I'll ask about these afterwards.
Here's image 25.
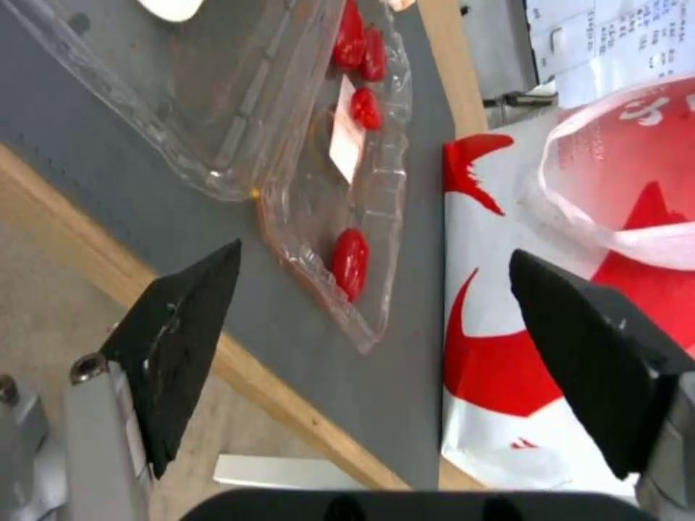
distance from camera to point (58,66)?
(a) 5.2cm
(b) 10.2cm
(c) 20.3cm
b

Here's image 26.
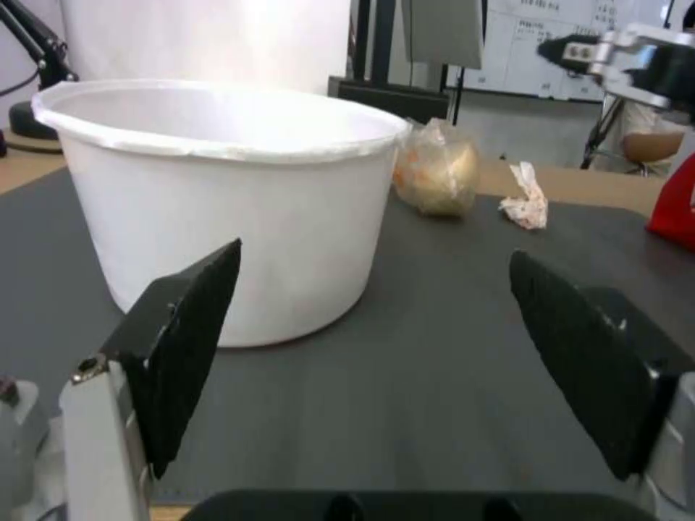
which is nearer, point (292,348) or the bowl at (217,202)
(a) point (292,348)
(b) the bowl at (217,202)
b

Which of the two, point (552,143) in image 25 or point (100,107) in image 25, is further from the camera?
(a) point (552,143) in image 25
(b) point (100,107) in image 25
a

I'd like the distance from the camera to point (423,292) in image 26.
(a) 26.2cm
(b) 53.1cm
a

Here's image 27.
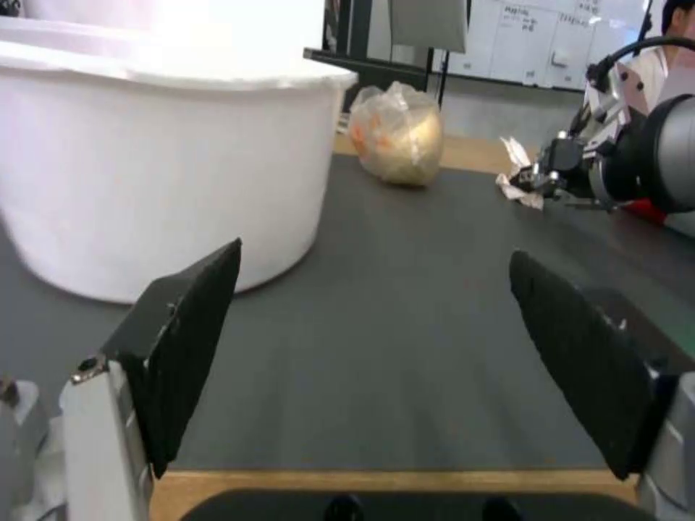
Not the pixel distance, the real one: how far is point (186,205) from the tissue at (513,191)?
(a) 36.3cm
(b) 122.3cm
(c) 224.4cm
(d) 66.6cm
a

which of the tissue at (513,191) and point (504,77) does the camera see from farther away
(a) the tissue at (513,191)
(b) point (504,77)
b

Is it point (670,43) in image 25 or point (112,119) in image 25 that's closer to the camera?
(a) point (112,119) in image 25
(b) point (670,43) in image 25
a

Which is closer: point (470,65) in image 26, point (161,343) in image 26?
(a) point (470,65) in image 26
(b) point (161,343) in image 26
b

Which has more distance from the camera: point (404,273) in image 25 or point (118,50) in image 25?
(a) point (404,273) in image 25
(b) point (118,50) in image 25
a

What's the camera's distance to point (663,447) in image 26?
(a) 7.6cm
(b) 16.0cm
a

